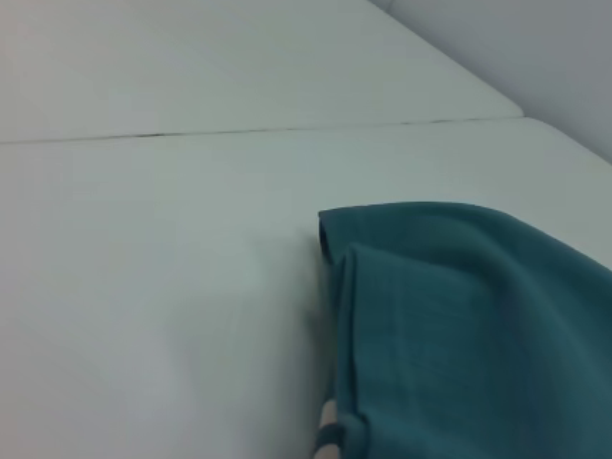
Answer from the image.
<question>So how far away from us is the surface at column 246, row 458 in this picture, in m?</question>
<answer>Approx. 0.281 m.</answer>
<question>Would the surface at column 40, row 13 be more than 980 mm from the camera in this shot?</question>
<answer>No.</answer>
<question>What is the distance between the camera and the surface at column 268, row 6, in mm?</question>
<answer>Approx. 735 mm.</answer>
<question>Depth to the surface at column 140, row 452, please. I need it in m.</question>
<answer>Approx. 0.263 m.</answer>
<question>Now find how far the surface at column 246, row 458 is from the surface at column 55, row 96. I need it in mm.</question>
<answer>Approx. 233 mm.</answer>
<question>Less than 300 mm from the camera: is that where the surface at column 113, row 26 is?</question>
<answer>No.</answer>
